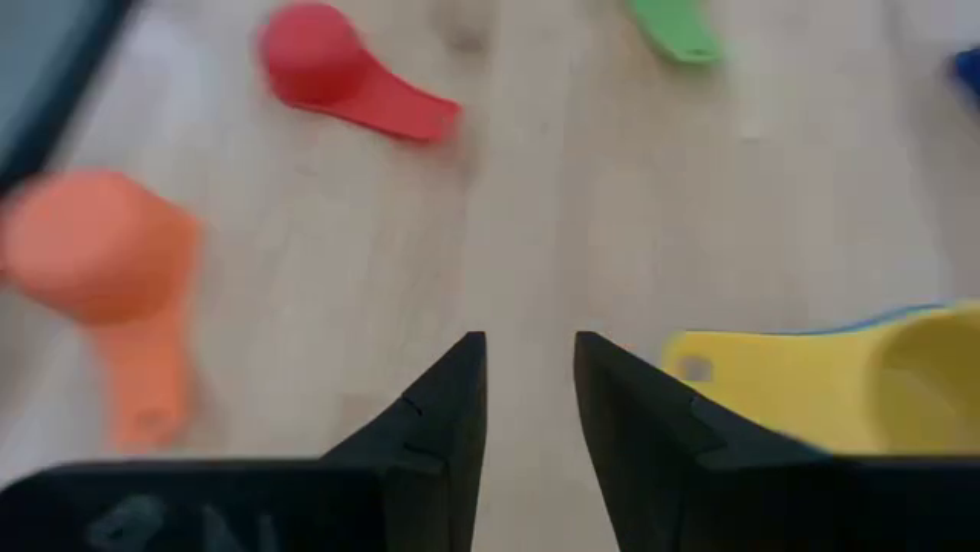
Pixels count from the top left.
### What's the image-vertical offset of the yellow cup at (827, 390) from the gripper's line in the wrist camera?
Down by 4.0 cm.

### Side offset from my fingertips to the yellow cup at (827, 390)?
Right by 10.4 cm.

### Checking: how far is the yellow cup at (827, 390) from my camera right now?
16.7 cm.

